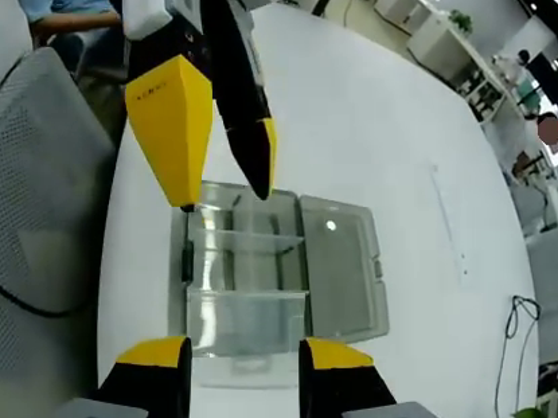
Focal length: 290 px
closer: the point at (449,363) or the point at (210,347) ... The point at (210,347).
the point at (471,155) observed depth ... 717 millimetres.
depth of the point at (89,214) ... 239 millimetres.
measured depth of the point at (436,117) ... 694 millimetres.
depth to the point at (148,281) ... 243 millimetres.
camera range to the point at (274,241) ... 272 millimetres.
